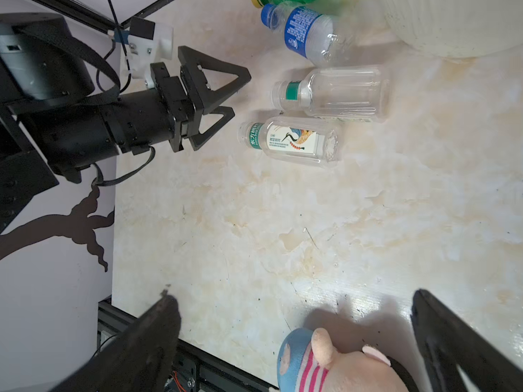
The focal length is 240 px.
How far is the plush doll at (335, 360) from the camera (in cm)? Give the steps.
True span ~ 13.3 cm
Edge pixels: (278, 360), (389, 360)
Apparent span = 389 - 278 = 111 px
Depth = focal length * true span / apparent span = 240 * 13.3 / 111 = 28.8 cm
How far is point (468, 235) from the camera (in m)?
0.267
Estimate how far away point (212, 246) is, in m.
0.462
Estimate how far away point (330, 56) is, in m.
0.315
